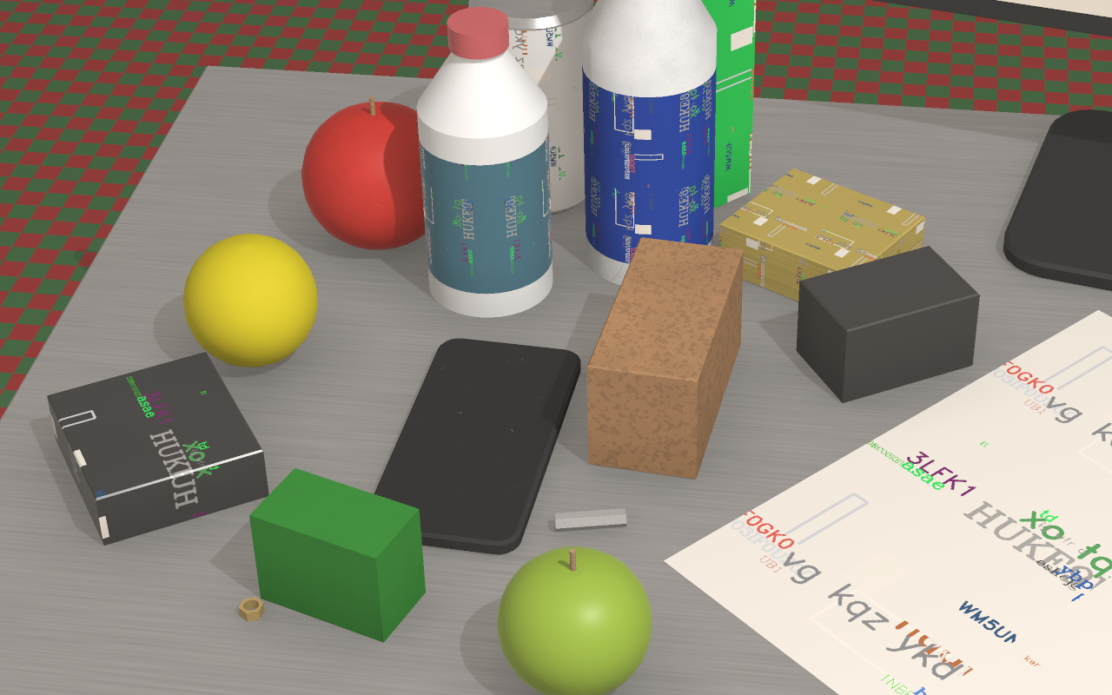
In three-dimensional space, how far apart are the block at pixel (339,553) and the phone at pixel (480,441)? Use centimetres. 13.6 centimeters
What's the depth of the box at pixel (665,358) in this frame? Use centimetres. 103.8 centimeters
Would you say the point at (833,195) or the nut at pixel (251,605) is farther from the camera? The point at (833,195)
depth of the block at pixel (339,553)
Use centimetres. 95.6 centimeters
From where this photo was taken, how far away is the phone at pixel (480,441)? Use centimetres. 107.2 centimeters
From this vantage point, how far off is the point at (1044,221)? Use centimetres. 121.1 centimeters
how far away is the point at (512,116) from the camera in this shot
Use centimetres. 110.9 centimeters
